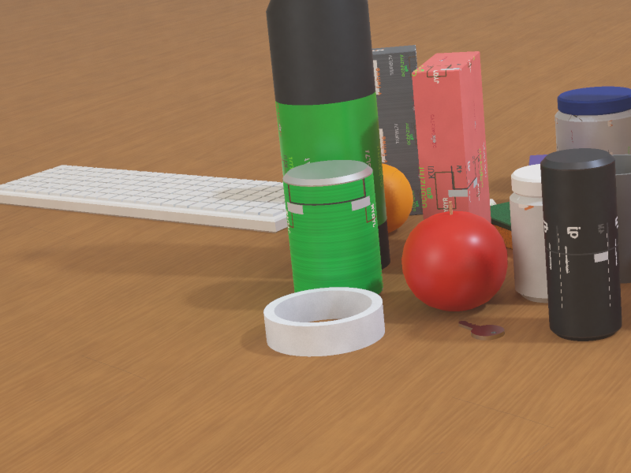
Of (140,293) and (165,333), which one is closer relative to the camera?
(165,333)

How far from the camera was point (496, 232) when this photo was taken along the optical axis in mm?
1133

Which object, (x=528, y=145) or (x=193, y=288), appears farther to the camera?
(x=528, y=145)

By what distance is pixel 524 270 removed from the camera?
3.761 feet

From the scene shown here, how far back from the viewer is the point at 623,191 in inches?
45.15

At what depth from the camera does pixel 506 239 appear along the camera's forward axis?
129.9cm

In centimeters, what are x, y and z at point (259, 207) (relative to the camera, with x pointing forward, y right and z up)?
(146.7, -5.7, 2.9)

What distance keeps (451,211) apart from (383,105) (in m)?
0.30

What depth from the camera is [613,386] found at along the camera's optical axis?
0.97 meters

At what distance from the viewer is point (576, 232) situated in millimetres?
1032

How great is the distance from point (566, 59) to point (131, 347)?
128.9 cm

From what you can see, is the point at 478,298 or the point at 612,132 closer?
the point at 478,298

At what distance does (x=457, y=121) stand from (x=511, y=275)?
13.9 cm

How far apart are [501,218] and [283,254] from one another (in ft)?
0.67

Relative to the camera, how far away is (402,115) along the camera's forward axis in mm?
1418

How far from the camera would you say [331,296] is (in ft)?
3.79

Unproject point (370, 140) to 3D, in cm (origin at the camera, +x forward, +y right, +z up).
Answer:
(124.7, 4.7, 8.2)
